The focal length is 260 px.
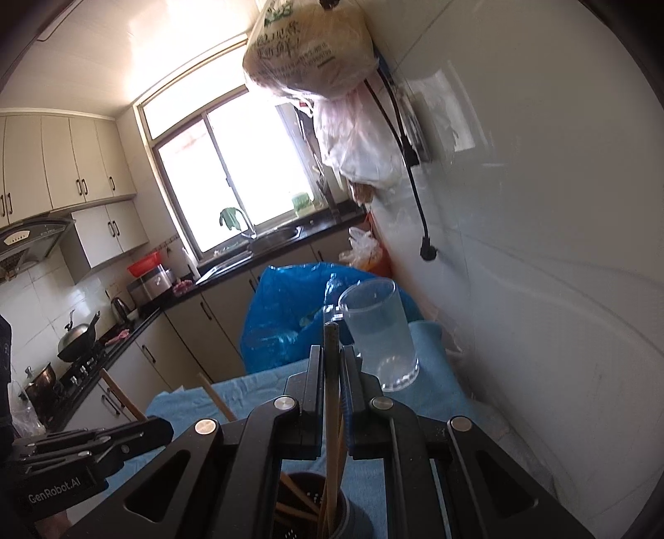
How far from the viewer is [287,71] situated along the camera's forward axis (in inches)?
11.66

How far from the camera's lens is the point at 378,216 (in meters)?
1.003

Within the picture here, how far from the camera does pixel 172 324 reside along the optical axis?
149.1 cm

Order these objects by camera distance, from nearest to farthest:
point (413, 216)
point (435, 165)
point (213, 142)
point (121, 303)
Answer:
point (435, 165)
point (413, 216)
point (121, 303)
point (213, 142)

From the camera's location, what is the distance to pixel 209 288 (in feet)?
4.634

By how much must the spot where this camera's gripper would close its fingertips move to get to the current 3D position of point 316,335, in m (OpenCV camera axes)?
(-0.024, 0.067, 0.413)

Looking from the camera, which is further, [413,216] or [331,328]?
[413,216]

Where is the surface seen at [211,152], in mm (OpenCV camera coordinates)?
(-921, -1077, 1676)

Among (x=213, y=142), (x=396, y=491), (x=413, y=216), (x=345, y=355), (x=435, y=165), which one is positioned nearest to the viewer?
(x=396, y=491)

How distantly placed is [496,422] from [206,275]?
1.747 meters

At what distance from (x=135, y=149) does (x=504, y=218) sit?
2.513 metres

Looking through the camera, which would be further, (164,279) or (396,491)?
(164,279)

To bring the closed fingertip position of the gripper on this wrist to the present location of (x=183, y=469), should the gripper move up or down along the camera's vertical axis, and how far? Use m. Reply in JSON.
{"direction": "down", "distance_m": 0.016}

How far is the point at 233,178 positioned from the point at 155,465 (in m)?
2.060

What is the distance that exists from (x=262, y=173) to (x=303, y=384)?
1.960 m

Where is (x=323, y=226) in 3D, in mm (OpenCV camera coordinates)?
(-24, -347, 1409)

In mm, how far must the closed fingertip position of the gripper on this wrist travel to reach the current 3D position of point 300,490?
146

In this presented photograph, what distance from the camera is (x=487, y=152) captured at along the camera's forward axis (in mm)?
215

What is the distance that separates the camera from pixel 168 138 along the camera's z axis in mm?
1585

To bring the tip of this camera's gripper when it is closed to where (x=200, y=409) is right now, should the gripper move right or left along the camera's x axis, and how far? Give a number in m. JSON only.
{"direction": "left", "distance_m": 0.271}

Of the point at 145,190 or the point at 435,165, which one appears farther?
the point at 145,190

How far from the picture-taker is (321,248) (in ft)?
4.447

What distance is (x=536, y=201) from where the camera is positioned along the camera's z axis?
0.173m

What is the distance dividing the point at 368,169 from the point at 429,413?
451 millimetres

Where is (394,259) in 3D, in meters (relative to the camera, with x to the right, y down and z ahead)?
(0.283, -0.120, 1.046)

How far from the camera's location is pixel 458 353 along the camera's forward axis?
594 mm

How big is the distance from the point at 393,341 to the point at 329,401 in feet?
0.749
